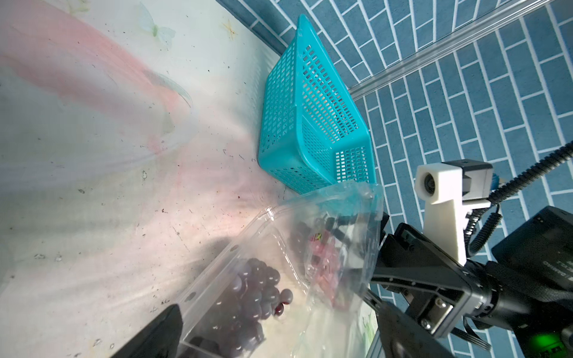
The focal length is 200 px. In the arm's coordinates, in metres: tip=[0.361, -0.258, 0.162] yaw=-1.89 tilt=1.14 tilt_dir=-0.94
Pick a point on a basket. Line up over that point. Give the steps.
Basket: at (315, 147)
Going straight down, the gripper lands at: (152, 290)
Gap right in the image ≈ 0.310 m
Gap up in the image ≈ 0.287 m
Image right, in the arm's axes = (cos(yaw), sin(yaw)) = (cos(-1.89), sin(-1.89)) = (-0.314, -0.949)
Image up, in the arm's axes = (-sin(yaw), cos(yaw)) = (0.949, -0.314)
Move = gap right · image right + gap up · image up = 0.310 · (-0.314, -0.949) + 0.287 · (0.949, -0.314) = (0.175, -0.384) m
New position = tip + move = (0.361, -0.258) + (0.175, -0.384) = (0.536, -0.642) m
Length of the move = √(0.175² + (-0.384)²) = 0.422 m
Lined up to begin with (within 0.02 m)? 0.422 ≥ 0.02, so no
